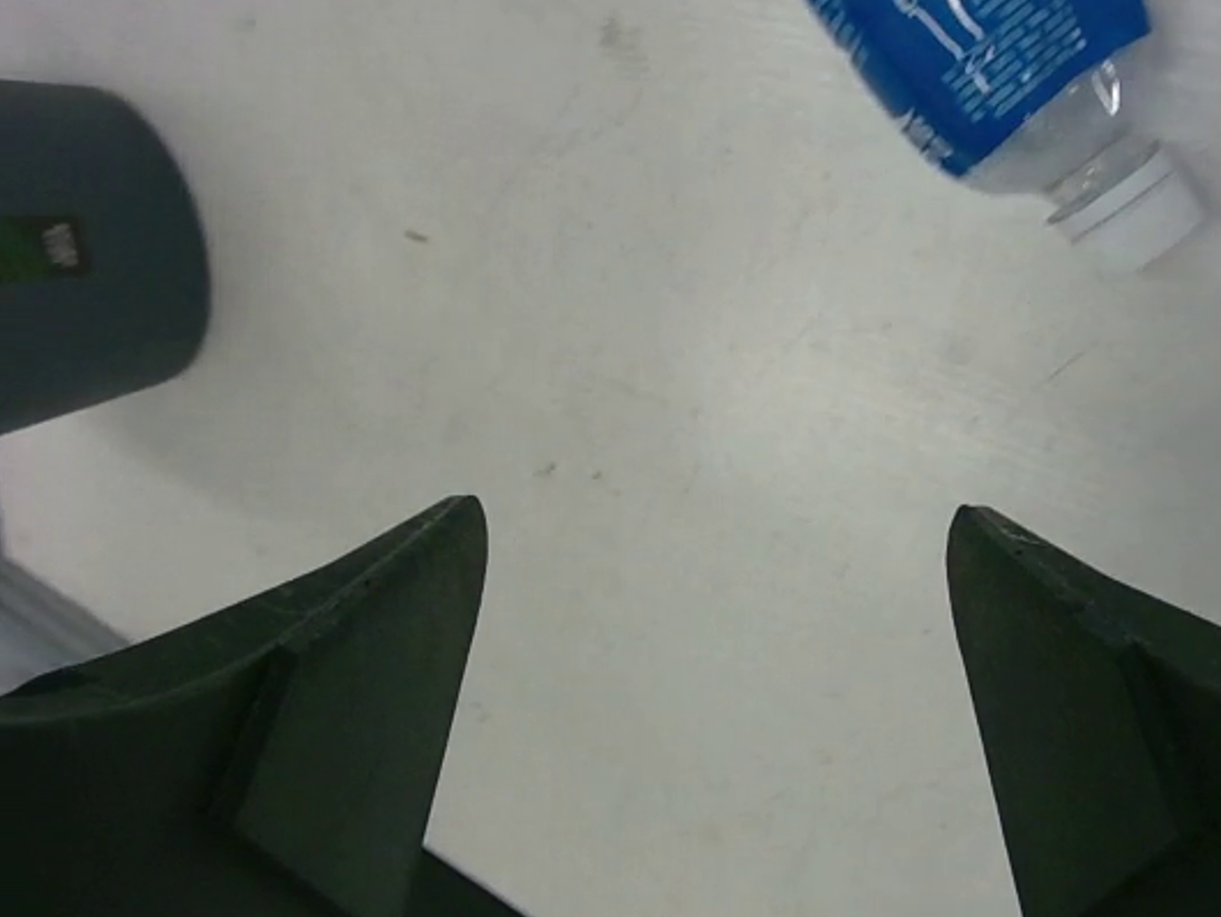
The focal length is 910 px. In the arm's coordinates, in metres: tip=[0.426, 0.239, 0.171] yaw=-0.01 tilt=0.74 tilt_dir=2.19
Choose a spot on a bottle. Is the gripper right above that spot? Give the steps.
Bottle: at (982, 5)
Going straight down, the gripper lands at: (963, 343)
Offset right in the image ≈ 0.013 m
Offset up in the image ≈ 0.090 m
Image right, in the arm's axes = (cos(yaw), sin(yaw)) = (cos(-0.01), sin(-0.01)) = (1.000, -0.010)
Image up, in the arm's axes = (-sin(yaw), cos(yaw)) = (0.010, 1.000)
Move = offset right × image right + offset up × image up = 0.013 × (1.000, -0.010) + 0.090 × (0.010, 1.000) = (0.014, 0.090) m
Target = tip + move = (0.426, 0.239) + (0.014, 0.090) = (0.440, 0.329) m
Length of the move = √(0.014² + 0.090²) = 0.091 m
Lined up (within 0.02 m)? 0.091 ≥ 0.02, so no
